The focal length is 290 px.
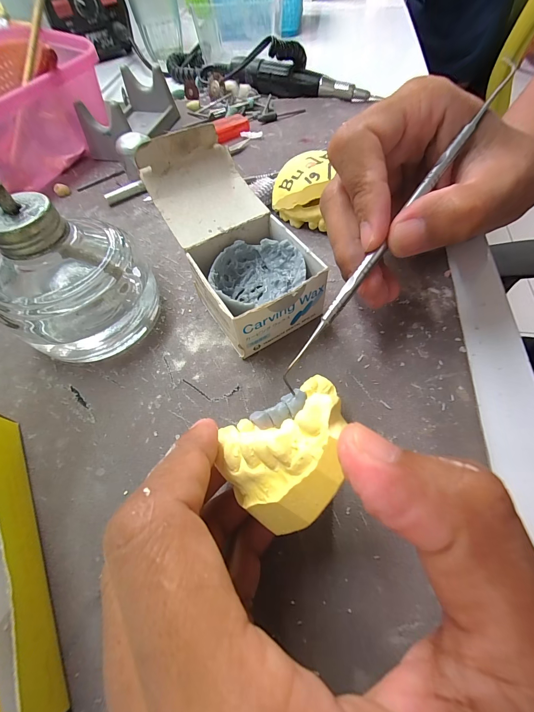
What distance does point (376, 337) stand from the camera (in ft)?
0.527

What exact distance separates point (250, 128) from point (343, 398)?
0.282 meters

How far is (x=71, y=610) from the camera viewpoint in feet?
0.359

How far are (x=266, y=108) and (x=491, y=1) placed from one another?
3.605 ft

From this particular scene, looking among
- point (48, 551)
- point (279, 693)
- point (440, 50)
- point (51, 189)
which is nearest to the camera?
point (279, 693)

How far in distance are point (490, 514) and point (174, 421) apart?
0.411 feet

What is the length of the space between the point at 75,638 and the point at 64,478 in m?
0.058

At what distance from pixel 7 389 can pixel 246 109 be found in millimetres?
331

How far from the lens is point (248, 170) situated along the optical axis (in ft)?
0.842

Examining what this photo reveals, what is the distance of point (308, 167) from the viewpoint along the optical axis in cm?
18.9

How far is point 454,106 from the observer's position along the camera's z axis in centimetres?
12.1

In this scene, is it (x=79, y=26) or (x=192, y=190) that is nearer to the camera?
(x=192, y=190)

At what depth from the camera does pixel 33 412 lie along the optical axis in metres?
0.151

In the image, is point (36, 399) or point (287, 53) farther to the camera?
point (287, 53)

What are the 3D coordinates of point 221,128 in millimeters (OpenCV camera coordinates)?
(-43, -215, 278)

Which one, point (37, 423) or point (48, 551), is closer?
point (48, 551)

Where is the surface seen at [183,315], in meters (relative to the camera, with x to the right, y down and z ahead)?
(-0.050, -0.024, 0.177)

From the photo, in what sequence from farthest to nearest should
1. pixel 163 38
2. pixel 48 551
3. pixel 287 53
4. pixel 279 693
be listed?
pixel 163 38 → pixel 287 53 → pixel 48 551 → pixel 279 693

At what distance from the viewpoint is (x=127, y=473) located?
132 mm

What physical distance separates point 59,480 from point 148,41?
1.804 feet

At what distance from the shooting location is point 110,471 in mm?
134

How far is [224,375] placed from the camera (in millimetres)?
155

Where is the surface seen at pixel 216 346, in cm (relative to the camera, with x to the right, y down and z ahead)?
(-2.8, -0.5, 16.4)
